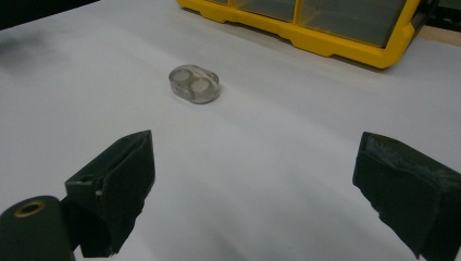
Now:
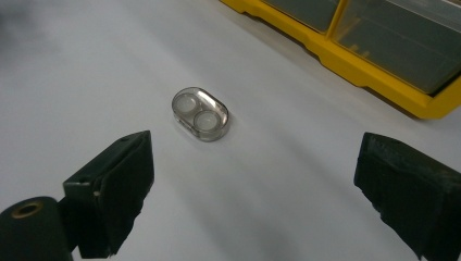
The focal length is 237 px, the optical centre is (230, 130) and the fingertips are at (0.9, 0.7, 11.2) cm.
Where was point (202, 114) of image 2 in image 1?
[195, 81]
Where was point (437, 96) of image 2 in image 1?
[386, 46]
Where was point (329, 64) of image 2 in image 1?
[301, 44]
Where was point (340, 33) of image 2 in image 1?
[305, 19]
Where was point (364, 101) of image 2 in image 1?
[334, 66]
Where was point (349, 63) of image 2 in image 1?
[316, 37]
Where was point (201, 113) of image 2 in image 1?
[195, 80]
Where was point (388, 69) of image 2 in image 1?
[347, 35]
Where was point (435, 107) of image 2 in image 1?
[388, 52]
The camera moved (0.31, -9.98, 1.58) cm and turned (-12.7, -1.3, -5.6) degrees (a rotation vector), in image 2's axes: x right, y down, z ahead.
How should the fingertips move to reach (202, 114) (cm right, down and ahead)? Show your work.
In image 1: (195, 81)
Lens distortion: small
Corrected for the turn = (195, 81) rotated by (12.7, 1.3, 5.6) degrees = (206, 20)
Shift in y = 20 − 114 = -94 px
Pixels from centre = 20 − 130 = -110 px
Depth = (focal length × move down − pixels from centre × move ahead) ÷ shift = (237 × (-9.98) − (-110) × 1.58) ÷ (-94) = (-2365.26 − (-173.8)) ÷ (-94) = -2191.46 ÷ (-94) = 23.3 cm
Right of the camera = (x − centre x) × depth ÷ focal length = (202 − 230) × 23.3 ÷ 237 = -2.8 cm
Down from the camera = (y − centre y) × depth ÷ focal length = (114 − 130) × 23.3 ÷ 237 = -1.6 cm
From the fingertips = (right, down, depth) − fingertips = (-2.8, -1.6, 23.3) − (0.9, 0.7, 11.2) = (-3.7, -2.3, 12.1) cm
Would closing now pinch that exact spot? no
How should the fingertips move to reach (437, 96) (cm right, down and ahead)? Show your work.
In image 1: (386, 46)
Lens distortion: small
Corrected for the turn = (386, 46) rotated by (12.7, 1.3, 5.6) degrees = (422, -2)
Shift in y = -2 − 96 = -98 px
Pixels from centre = -2 − 130 = -132 px
Depth = (focal length × move down − pixels from centre × move ahead) ÷ shift = (237 × (-9.98) − (-132) × 1.58) ÷ (-98) = (-2365.26 − (-208.56)) ÷ (-98) = -2156.7 ÷ (-98) = 22.0 cm
Right of the camera ≈ 19.5 cm
Down from the camera ≈ -3.2 cm
From the fingertips = (right, down, depth) − fingertips = (19.5, -3.2, 22.0) − (0.9, 0.7, 11.2) = (18.6, -3.9, 10.8) cm
Would closing now pinch that exact spot? no
